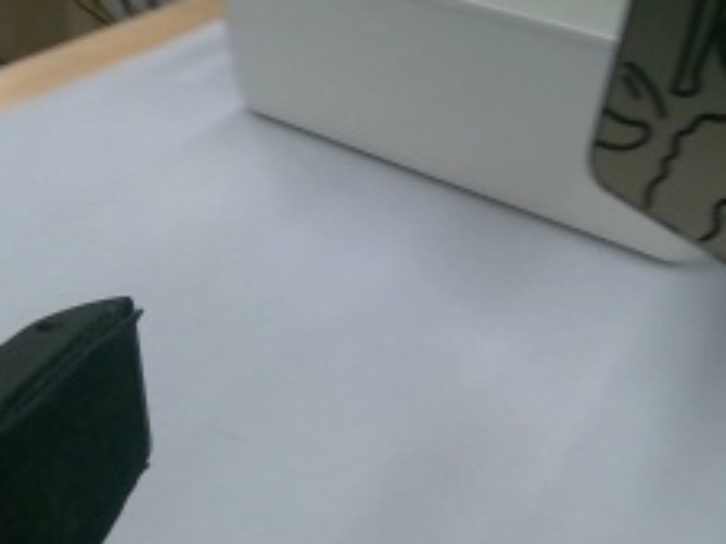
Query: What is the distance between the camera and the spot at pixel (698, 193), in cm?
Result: That's 16.5cm.
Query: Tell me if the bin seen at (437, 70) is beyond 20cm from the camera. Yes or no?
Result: Yes.
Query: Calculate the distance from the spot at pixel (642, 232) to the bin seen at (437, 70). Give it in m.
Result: Somewhere around 0.111m.
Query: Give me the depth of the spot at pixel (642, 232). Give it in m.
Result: I'd estimate 0.291m.
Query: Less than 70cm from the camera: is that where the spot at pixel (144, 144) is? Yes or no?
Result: Yes.
